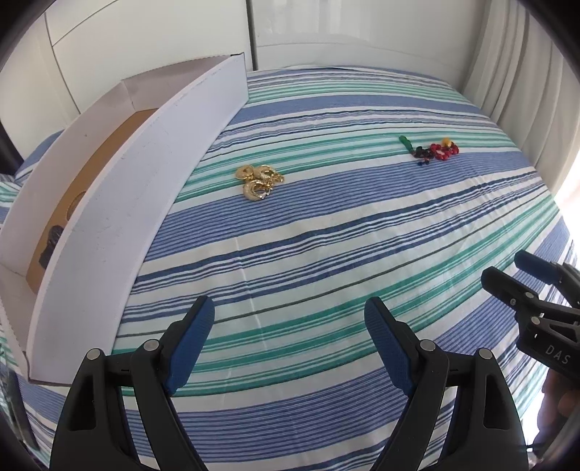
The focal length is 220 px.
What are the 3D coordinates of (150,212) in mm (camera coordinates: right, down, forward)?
(-142, -28, 198)

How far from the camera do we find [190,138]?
0.232 metres

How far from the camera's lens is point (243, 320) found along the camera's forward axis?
0.572 feet

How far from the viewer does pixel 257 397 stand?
0.469 ft

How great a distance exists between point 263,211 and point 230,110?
0.664 feet

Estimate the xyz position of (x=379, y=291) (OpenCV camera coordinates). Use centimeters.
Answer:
(8.0, 4.6, 18.0)

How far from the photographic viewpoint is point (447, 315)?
16.4 cm

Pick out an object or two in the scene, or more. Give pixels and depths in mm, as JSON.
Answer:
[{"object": "long white box", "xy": [120, 203], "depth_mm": 153}]

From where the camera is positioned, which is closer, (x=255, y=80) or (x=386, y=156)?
(x=386, y=156)

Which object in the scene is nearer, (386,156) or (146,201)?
(146,201)

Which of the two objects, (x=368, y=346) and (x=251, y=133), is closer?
(x=368, y=346)

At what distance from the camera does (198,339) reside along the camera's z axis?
90 millimetres

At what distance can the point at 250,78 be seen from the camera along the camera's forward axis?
1.354ft

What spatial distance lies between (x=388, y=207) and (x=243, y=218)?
0.504ft

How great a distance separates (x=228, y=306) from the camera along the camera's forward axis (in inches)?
7.08

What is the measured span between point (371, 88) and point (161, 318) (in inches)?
21.45

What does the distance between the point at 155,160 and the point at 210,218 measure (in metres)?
0.086

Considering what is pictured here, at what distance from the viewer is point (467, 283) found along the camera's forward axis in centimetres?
17.8
